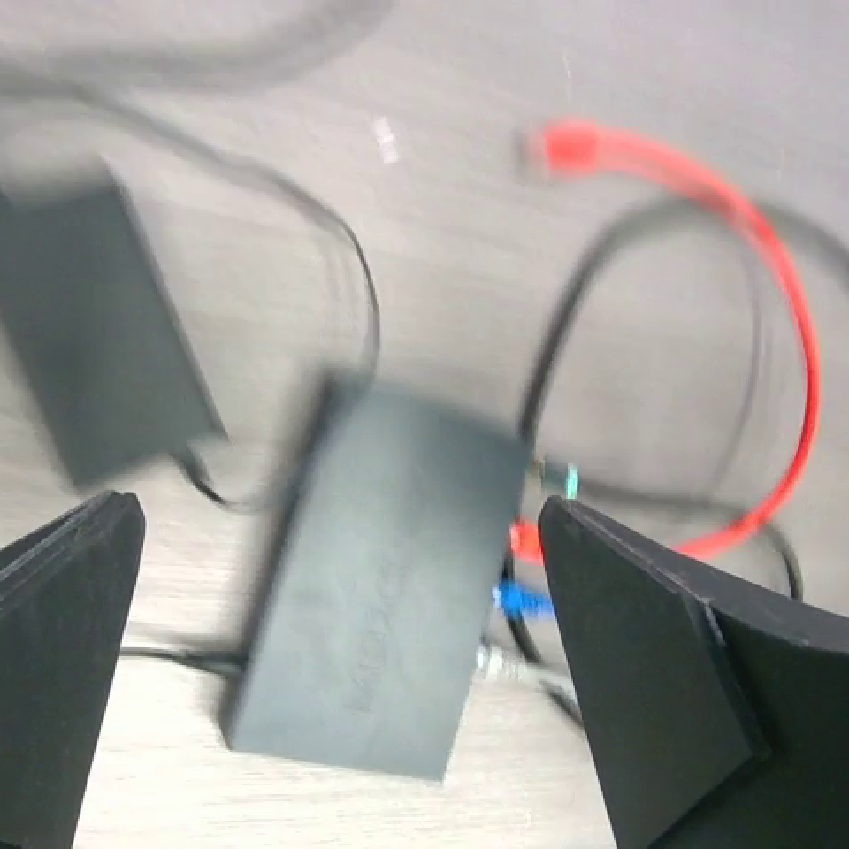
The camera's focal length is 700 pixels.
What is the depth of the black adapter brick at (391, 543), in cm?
29.1
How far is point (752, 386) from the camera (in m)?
0.400
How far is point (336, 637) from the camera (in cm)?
28.6
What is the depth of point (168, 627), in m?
0.285
